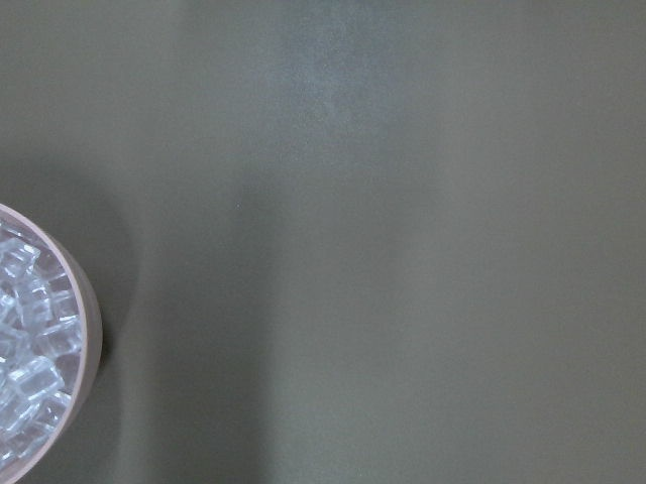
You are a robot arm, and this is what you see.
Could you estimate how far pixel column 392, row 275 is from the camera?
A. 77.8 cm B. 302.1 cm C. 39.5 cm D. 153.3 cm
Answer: C. 39.5 cm
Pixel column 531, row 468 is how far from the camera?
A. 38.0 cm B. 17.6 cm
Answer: A. 38.0 cm
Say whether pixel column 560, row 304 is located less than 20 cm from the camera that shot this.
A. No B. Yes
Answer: A. No
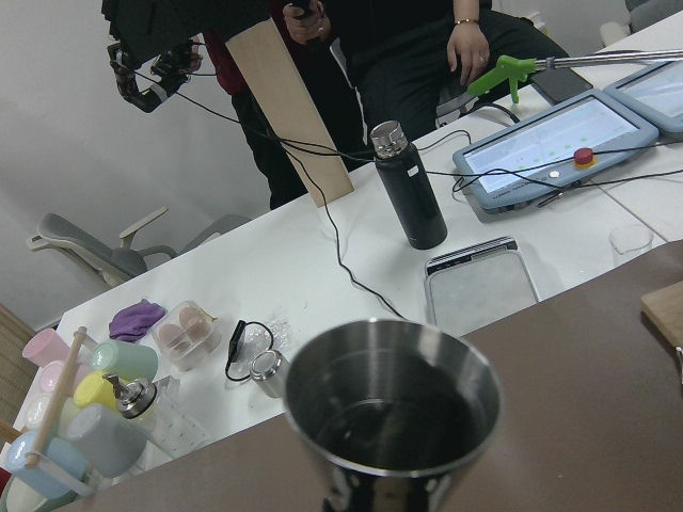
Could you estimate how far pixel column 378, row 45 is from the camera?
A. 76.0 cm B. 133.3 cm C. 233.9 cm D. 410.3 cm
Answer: B. 133.3 cm
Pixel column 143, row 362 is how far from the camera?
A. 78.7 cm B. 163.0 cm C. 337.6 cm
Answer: A. 78.7 cm
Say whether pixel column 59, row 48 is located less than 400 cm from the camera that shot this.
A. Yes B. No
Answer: A. Yes
